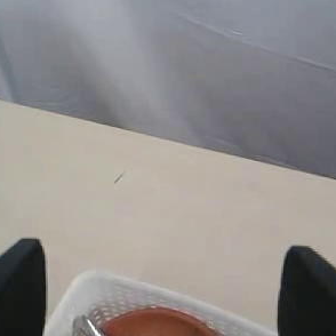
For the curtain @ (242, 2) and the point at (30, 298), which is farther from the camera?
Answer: Farther: the curtain @ (242, 2)
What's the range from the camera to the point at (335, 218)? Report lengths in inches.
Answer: Depth: 22.6 in.
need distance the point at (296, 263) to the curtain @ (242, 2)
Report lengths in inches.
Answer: The distance is about 30.2 in.
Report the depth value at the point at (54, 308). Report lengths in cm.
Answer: That's 54.5 cm.
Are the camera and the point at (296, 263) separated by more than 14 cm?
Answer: No.
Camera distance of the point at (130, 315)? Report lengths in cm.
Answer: I'd estimate 46.3 cm.
